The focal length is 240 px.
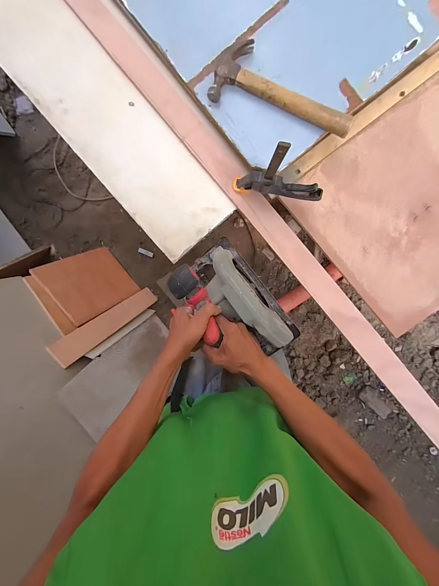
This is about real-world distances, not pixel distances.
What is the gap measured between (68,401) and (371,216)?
1.04 m

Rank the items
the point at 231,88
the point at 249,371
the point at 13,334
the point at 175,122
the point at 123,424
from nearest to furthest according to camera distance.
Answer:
the point at 123,424, the point at 249,371, the point at 231,88, the point at 175,122, the point at 13,334

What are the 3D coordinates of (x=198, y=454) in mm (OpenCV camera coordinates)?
(-25, 197, 297)

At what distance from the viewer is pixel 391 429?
1.29 m

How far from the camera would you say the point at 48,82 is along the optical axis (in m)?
0.60

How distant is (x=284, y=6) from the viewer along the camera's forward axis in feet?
1.71

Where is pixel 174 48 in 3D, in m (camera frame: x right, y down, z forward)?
(-0.099, -0.535, 0.533)

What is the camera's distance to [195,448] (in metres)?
0.31

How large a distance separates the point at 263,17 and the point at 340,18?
16.4 centimetres

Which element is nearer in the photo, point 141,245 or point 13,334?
point 13,334

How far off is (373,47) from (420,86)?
145 millimetres

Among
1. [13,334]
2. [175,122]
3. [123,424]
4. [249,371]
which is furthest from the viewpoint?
[13,334]

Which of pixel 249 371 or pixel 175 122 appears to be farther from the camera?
pixel 175 122

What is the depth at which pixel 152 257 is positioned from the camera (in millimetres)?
1286

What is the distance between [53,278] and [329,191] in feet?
3.55

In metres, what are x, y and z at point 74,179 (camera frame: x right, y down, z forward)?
(-0.735, -0.574, 1.234)

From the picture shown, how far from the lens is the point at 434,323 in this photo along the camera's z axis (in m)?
1.17

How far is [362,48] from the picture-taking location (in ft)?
1.72

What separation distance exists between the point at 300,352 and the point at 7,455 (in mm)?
1224

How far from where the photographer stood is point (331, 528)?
0.669 feet

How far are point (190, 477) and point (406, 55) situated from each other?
871mm

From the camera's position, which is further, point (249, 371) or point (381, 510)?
point (381, 510)

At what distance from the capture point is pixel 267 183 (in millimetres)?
515
